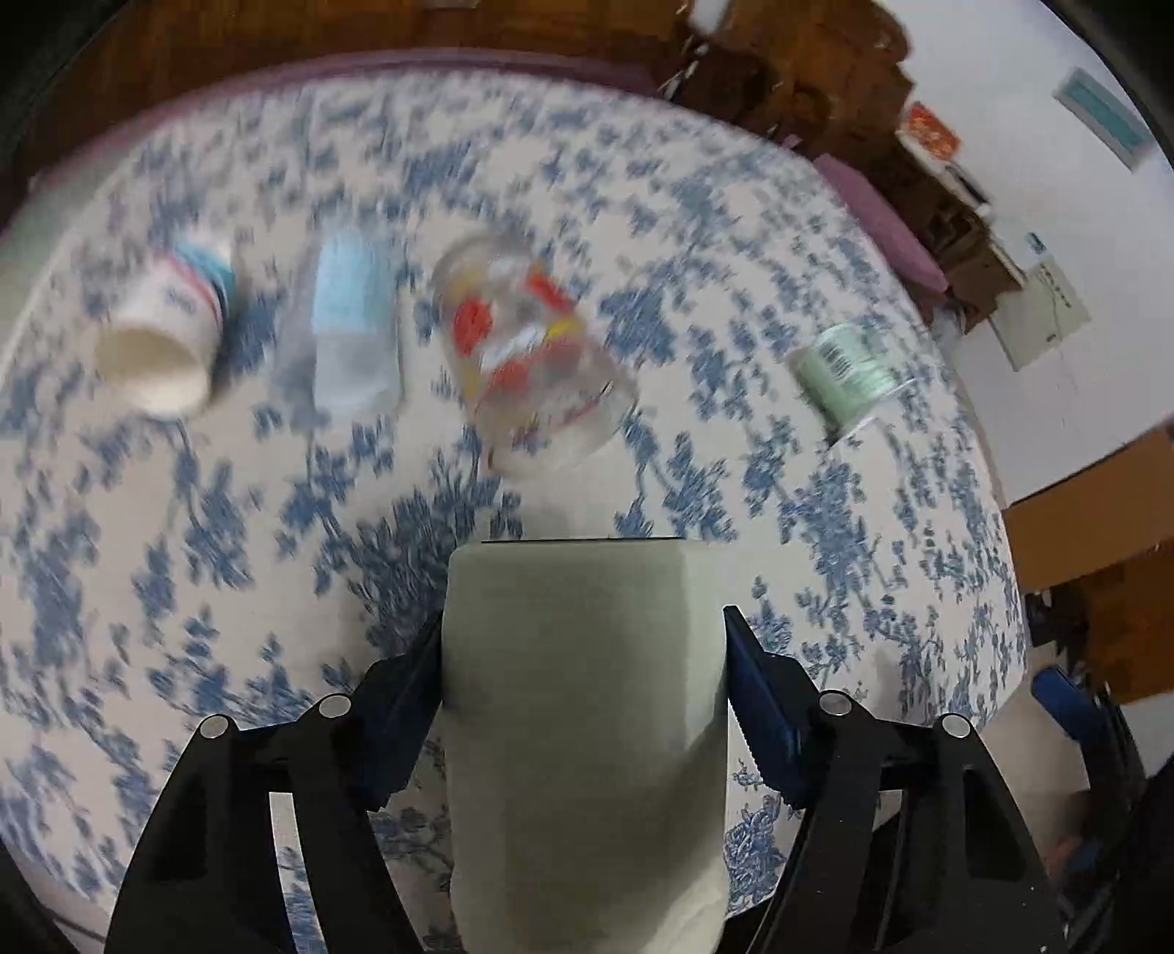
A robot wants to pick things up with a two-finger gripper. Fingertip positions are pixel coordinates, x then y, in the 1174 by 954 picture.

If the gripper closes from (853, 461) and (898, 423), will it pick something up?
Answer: No

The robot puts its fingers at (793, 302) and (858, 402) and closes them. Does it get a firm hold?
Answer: No

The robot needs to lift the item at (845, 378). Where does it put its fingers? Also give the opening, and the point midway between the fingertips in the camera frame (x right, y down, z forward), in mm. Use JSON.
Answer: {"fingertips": [[812, 330], [869, 437]], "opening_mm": 84, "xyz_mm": [170, -78, 259]}

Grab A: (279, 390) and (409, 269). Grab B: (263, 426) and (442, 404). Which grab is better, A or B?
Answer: A

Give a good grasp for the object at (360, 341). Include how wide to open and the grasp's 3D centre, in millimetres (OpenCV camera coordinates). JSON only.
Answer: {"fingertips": [[279, 337], [420, 310]], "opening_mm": 70, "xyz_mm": [-110, -81, 176]}

